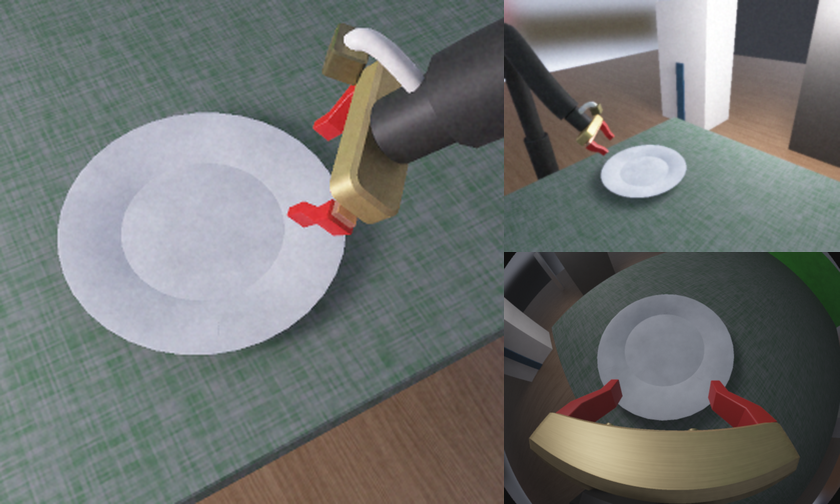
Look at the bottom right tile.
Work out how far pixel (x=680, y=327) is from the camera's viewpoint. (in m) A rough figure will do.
0.23 m
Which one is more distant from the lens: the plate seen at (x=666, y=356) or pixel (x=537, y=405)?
pixel (x=537, y=405)
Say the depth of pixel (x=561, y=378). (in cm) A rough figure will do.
89 cm
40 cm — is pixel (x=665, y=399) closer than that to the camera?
yes
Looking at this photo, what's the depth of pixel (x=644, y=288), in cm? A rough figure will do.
27 cm
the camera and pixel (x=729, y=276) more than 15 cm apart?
yes
